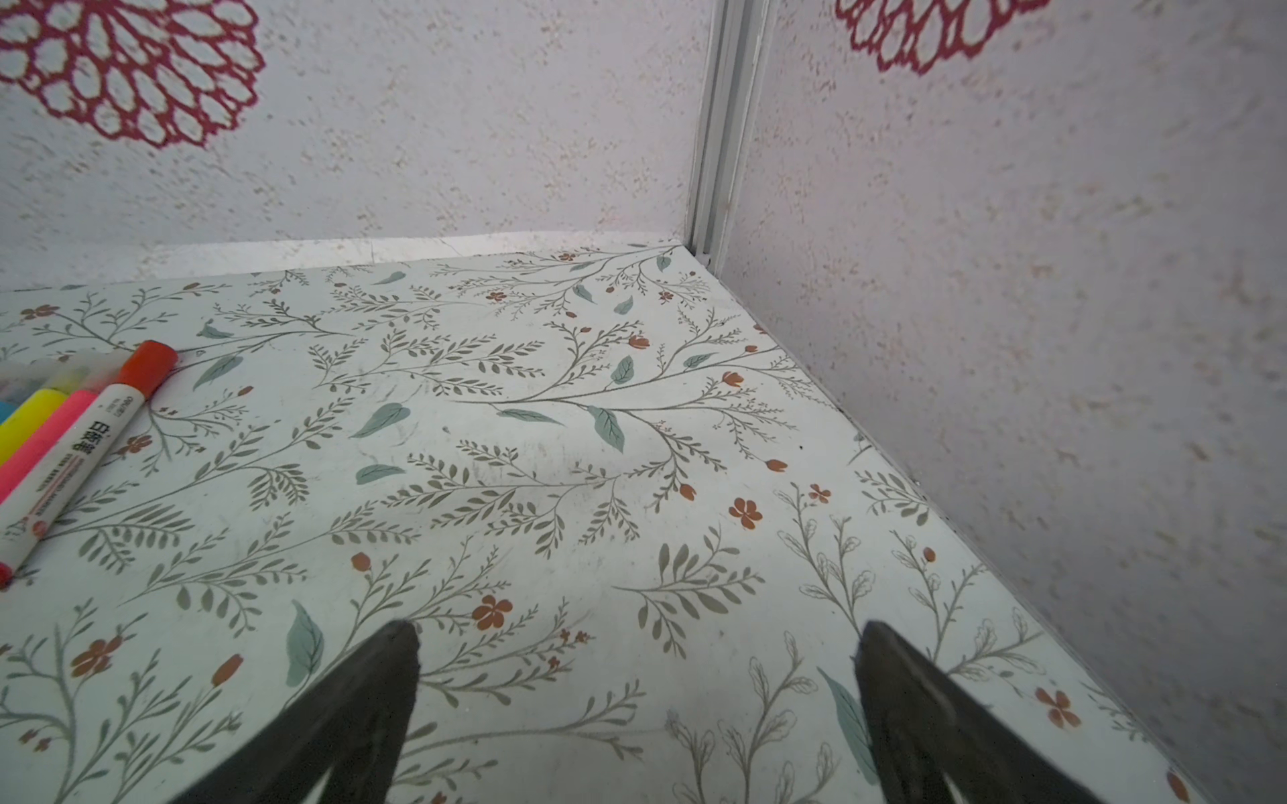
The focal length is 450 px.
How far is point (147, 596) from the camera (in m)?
0.179
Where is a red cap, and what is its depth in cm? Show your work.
Pixel: (149, 359)
Edge pixels: (132, 387), (165, 345)
Size in the image = √((165 - 132)² + (387 - 345)²) = 53 px
Real size ≈ 2.9 cm
Distance from the camera = focal length · real size / size in the image = 450 · 2.9 / 53 = 24.6 cm
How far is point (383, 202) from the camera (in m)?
0.411
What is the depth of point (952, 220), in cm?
27.2
